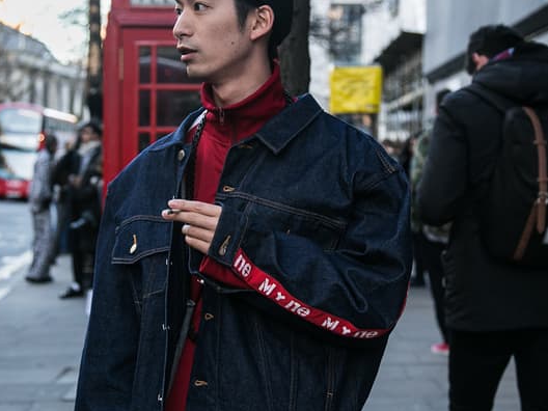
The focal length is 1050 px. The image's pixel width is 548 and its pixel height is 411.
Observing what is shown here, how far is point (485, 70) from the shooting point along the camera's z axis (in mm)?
3454

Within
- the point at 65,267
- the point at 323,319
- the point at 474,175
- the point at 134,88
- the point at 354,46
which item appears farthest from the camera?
the point at 354,46

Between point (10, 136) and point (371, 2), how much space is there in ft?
57.4

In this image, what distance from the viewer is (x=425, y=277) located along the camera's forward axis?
13905 mm

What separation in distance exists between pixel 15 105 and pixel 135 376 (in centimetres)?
4016

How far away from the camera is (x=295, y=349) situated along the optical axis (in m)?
2.04

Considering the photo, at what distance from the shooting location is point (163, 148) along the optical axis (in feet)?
7.21

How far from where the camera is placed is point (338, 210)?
6.75 feet

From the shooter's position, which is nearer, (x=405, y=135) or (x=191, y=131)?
(x=191, y=131)

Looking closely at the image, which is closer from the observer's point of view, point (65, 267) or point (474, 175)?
point (474, 175)

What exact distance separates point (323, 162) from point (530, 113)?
1.44m

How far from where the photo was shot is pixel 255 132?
82.8 inches

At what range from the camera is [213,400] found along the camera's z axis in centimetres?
203

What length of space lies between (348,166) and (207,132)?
333 mm

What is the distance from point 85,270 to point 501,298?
8144 mm

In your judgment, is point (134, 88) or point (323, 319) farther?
point (134, 88)

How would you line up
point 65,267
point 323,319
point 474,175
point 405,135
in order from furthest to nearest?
point 405,135, point 65,267, point 474,175, point 323,319

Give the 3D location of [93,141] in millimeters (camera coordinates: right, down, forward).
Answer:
(-1867, -662, 10806)

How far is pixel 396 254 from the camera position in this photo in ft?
6.68

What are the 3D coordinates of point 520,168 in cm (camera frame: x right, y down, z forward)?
(76, -11, 328)

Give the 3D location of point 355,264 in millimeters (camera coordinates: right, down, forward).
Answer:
(157, 113, 2019)

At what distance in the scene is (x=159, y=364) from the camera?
81.6 inches

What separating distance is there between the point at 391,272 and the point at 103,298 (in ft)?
2.05
